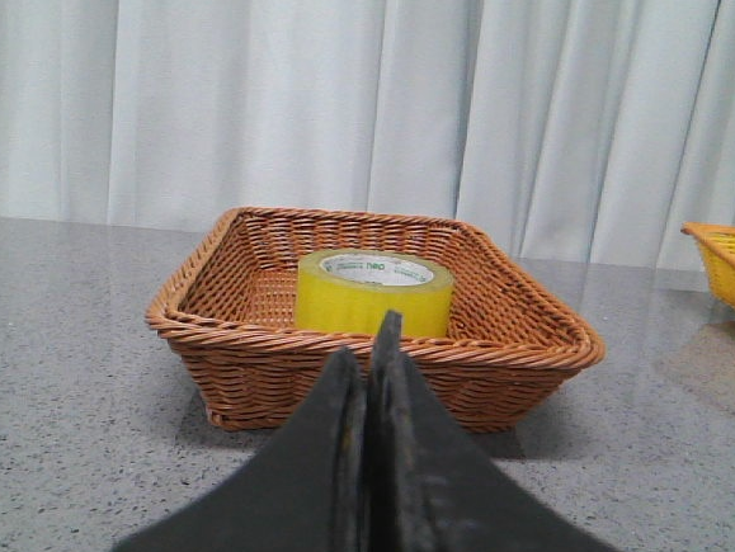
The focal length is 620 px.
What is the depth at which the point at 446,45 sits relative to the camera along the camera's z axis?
2.422 feet

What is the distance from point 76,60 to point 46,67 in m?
0.037

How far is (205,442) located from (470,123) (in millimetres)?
551

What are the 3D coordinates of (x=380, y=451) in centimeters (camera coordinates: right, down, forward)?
(0.2, 2.7, 9.7)

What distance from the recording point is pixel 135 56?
0.718m

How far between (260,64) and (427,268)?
403mm

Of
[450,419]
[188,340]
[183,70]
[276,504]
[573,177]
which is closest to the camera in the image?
[276,504]

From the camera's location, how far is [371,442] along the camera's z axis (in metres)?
0.105

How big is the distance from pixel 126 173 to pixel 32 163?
0.109 meters

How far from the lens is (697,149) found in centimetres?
79.5

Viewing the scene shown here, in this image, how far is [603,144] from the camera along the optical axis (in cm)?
80.2

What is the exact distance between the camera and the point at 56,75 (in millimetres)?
721

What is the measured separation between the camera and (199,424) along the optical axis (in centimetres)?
34.5

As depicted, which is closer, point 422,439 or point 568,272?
point 422,439

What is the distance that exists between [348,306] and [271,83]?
1.430 feet

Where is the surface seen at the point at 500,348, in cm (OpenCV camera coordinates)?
(6.8, 3.7, 31.6)

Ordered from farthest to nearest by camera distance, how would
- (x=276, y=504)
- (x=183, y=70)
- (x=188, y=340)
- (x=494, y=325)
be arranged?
(x=183, y=70) → (x=494, y=325) → (x=188, y=340) → (x=276, y=504)

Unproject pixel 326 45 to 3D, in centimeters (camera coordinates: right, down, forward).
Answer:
(-4.8, -27.2, 72.7)

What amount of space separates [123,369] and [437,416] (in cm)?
35.3

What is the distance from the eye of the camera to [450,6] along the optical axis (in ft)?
2.387

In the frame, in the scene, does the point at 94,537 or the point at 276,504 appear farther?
the point at 94,537

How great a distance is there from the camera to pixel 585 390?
0.437 meters
